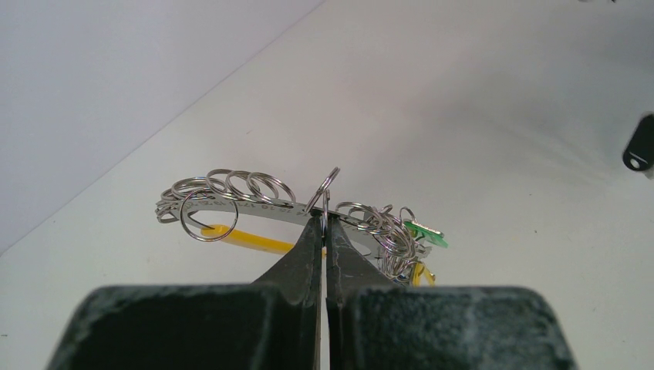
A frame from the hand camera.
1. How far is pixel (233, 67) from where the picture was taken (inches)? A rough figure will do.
24 in
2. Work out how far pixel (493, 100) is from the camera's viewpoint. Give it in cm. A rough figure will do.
37 cm
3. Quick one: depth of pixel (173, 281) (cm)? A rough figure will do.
39 cm
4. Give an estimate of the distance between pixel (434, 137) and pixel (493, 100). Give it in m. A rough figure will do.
0.08 m
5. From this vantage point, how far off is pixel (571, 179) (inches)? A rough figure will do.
12 in
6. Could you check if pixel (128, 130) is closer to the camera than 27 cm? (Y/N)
N
